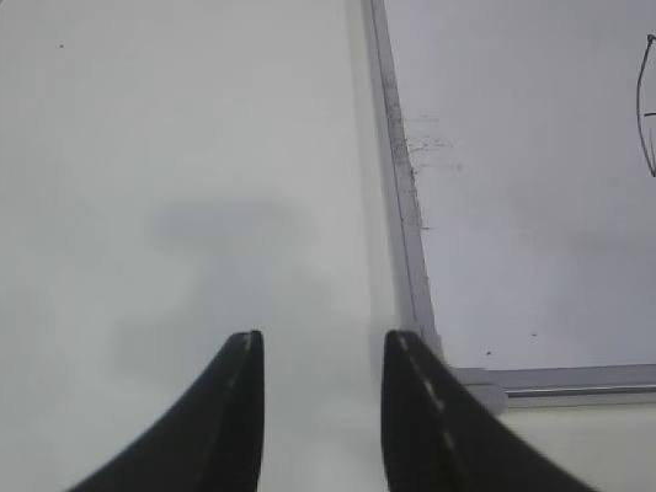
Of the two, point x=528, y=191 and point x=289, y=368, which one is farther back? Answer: Point x=528, y=191.
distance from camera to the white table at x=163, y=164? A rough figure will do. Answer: 43cm.
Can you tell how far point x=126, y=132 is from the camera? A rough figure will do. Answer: 45cm.
